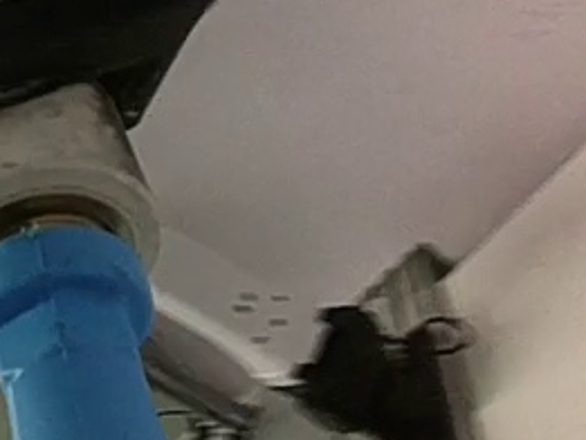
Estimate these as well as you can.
The surface at (117, 23) and the surface at (322, 418): distance (inches)?
=> 20.9 inches
Could you check which is nearer to the camera, the surface at (414, 55) or the surface at (90, 425)?
=> The surface at (90, 425)
The surface at (443, 364) and the surface at (403, 283): which of them is farther from the lens?
=> The surface at (403, 283)
Checking: how far is the surface at (322, 418) from my camera right now (inches)?
=> 24.1 inches
Find the real distance, not the image one, between the surface at (414, 55) and the surface at (403, 283). Answer in inches.
=> 9.3 inches
